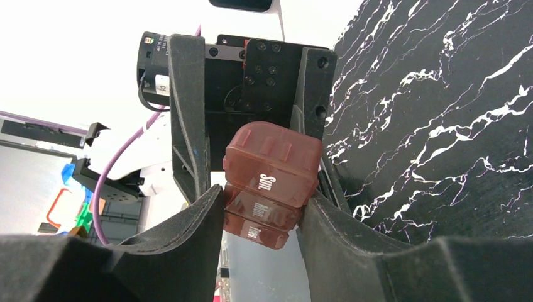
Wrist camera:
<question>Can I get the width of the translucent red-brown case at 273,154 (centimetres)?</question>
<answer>3.7</answer>
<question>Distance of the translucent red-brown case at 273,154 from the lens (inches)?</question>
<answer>4.3</answer>
